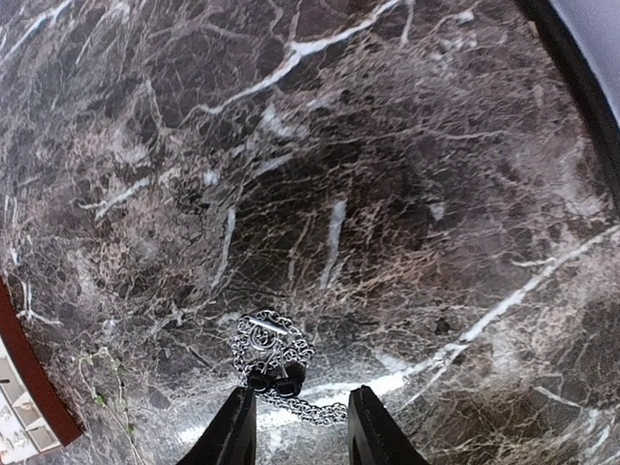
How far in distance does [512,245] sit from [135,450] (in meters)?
0.276

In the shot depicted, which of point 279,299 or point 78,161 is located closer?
point 279,299

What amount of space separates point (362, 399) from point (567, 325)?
133 millimetres

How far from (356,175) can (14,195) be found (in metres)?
0.263

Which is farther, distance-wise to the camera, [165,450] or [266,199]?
[165,450]

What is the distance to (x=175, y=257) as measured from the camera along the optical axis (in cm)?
16.9

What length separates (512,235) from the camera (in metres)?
0.136

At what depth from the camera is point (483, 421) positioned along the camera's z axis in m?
0.142

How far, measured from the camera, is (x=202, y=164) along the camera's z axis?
0.536 ft

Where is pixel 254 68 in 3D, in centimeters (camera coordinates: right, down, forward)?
(-2.4, -8.5, 15.6)

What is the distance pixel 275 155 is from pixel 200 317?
0.093 metres

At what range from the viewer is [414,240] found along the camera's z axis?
146 millimetres

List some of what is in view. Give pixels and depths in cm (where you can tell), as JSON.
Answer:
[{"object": "table", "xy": [387, 145], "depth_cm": 14.6}, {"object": "silver chain bracelet", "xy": [266, 341]}]

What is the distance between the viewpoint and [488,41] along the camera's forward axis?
13.2cm

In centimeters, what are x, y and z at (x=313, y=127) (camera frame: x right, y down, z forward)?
(0.6, -5.0, 15.2)

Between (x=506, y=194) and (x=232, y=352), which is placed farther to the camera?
(x=232, y=352)

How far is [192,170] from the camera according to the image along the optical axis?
16.5 centimetres

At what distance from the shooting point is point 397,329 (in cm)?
14.9
